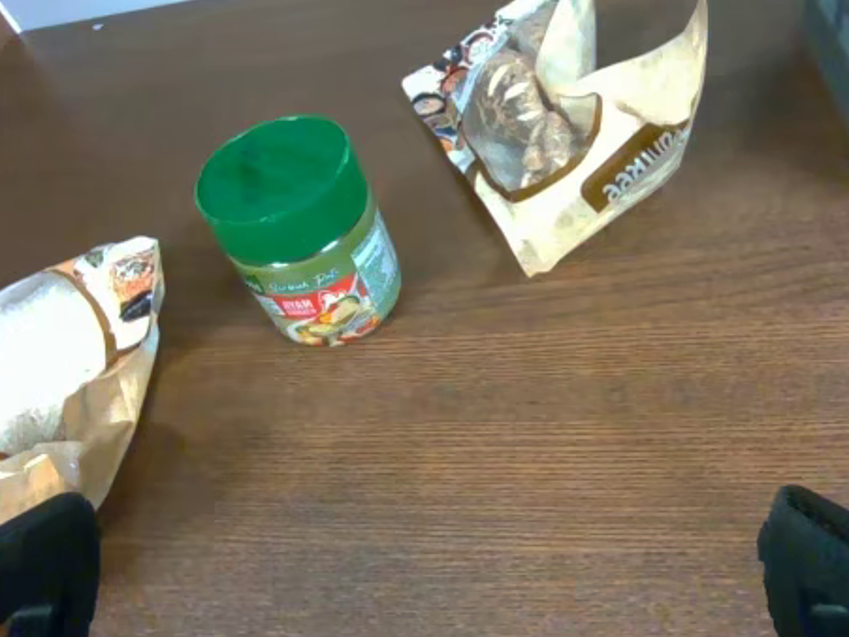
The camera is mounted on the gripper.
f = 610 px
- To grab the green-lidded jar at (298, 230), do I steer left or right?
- The answer is left.
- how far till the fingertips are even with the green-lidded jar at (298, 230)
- Still 15.1 cm.
